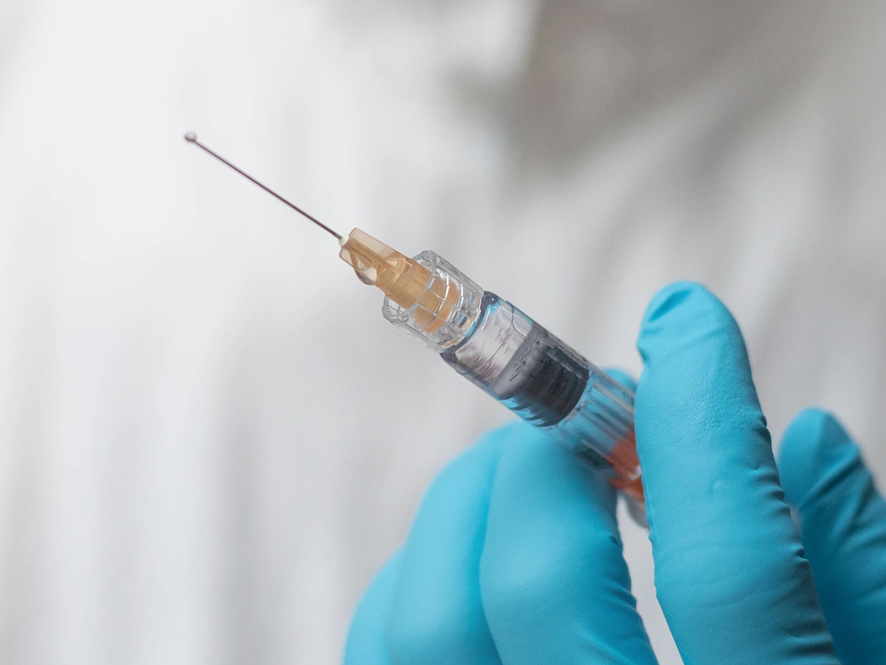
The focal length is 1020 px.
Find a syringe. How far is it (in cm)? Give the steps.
Location: (500, 352)
Edges: (186, 134), (641, 471)
Apparent size = √((641 - 186)² + (471 - 134)²) = 566 px
Physical size ≈ 8.3 cm
Depth = focal length · physical size / apparent size = 1020 · 8.3 / 566 = 15.0 cm
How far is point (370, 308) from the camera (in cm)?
22.2
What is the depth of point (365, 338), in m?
0.22
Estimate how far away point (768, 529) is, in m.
0.14
